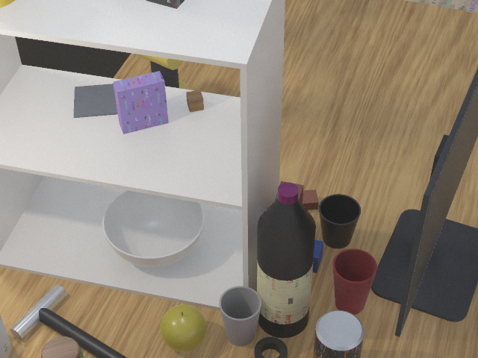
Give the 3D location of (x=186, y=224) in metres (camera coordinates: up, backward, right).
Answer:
(-0.084, -1.550, -0.097)

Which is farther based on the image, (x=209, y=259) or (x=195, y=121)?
(x=209, y=259)

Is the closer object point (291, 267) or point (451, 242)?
point (291, 267)

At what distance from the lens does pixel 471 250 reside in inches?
59.93

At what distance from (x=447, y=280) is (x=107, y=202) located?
0.65m

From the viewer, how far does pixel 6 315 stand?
1445 millimetres

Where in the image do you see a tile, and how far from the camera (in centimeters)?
(94, 101), 141.5 centimeters

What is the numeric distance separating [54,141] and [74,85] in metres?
0.14

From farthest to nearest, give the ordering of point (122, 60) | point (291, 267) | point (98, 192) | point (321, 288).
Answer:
point (122, 60), point (98, 192), point (321, 288), point (291, 267)

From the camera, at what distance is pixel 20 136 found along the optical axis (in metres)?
1.36

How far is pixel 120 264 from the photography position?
1.51m

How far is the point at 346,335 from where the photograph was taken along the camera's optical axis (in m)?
1.28

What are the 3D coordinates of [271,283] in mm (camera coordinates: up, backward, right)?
(-162, -1310, 50)

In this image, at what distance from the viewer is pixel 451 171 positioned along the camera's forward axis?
125.1 cm

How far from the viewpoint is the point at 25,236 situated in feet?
5.12

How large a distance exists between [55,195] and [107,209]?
17.5cm

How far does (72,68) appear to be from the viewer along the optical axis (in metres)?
2.02

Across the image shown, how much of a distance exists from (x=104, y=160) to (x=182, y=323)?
0.941 ft
